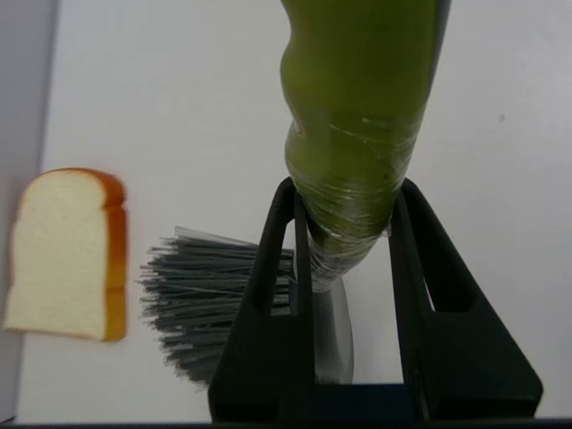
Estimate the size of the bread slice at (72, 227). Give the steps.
True size ~ 14.2 cm
Opposite edges: (64, 335), (77, 168)
Apparent size = sqrt((77 - 64)**2 + (335 - 168)**2) = 168 px
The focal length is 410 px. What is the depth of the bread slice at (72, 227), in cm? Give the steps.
Depth = focal length * true size / apparent size = 410 * 14.2 / 168 = 34.7 cm
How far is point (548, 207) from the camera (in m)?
0.246
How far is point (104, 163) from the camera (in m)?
0.374
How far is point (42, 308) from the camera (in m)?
0.355
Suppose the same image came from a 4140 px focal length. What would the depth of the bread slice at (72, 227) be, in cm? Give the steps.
Depth = focal length * true size / apparent size = 4140 * 14.2 / 168 = 349.9 cm
